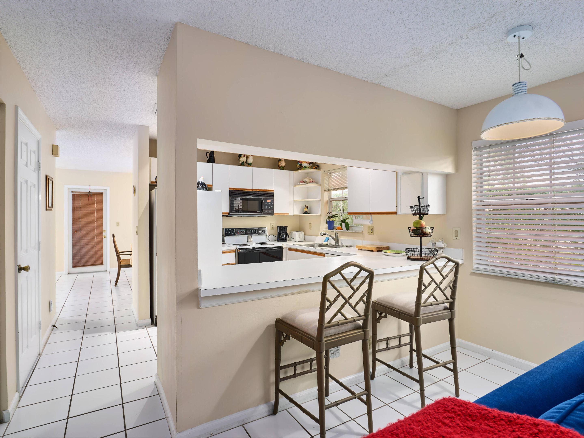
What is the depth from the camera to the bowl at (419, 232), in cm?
315.4
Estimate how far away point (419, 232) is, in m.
3.099
